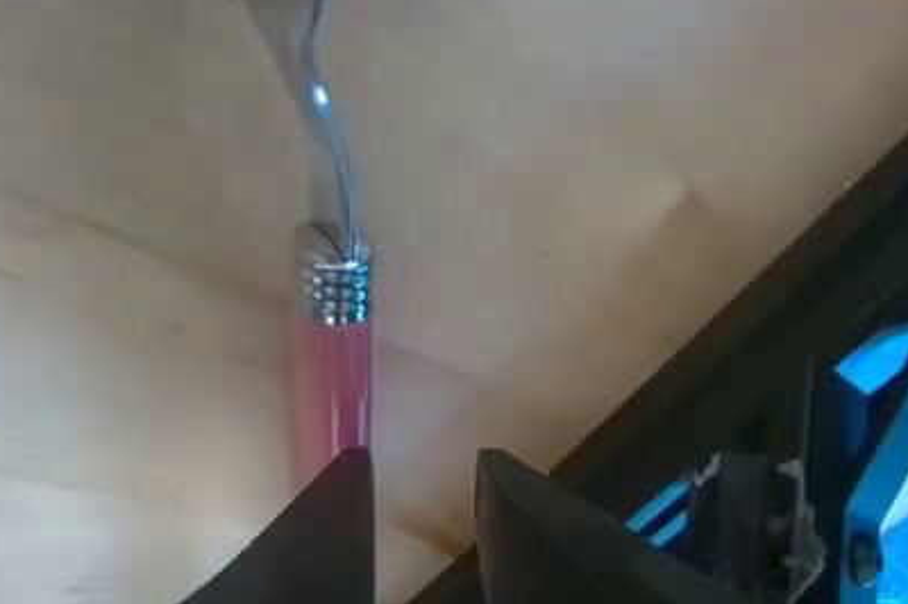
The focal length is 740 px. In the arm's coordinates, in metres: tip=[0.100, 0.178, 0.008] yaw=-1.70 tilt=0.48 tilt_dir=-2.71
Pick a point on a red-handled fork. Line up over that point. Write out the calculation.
Red-handled fork: at (332, 387)
Where the gripper would land: (392, 380)
Offset right in the picture ~ -0.011 m
Offset up in the picture ~ 0.005 m
Picture right, in the arm's axes = (cos(yaw), sin(yaw)) = (cos(-1.70), sin(-1.70)) = (-0.129, -0.992)
Picture up, in the arm's axes = (-sin(yaw), cos(yaw)) = (0.992, -0.129)
Move = offset right * picture right + offset up * picture up = -0.011 * (-0.129, -0.992) + 0.005 * (0.992, -0.129) = (0.006, 0.010) m
New position = tip + move = (0.100, 0.178) + (0.006, 0.010) = (0.106, 0.188) m
Length of the move = sqrt(0.006**2 + 0.010**2) = 0.012 m
Lined up to begin with (within 0.02 m)? 0.012 < 0.02, so yes
